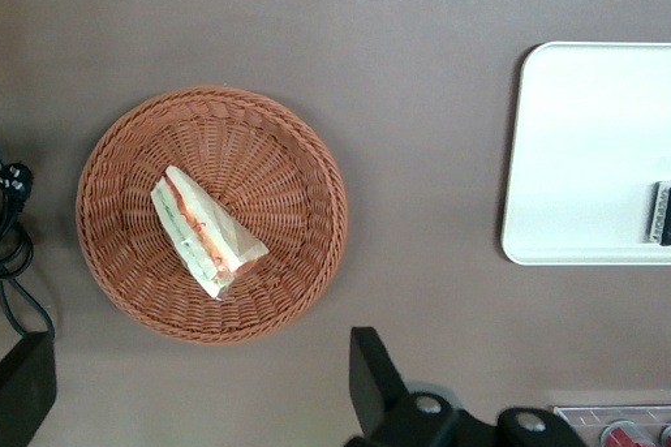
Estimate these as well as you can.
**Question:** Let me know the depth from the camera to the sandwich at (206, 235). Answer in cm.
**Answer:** 50.3

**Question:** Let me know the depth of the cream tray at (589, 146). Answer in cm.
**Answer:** 58.9

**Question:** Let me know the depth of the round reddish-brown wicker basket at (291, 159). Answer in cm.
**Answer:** 57.3

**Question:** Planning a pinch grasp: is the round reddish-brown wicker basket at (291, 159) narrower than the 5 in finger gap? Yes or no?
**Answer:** No

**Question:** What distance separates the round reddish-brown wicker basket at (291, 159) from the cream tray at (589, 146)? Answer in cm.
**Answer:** 35.2

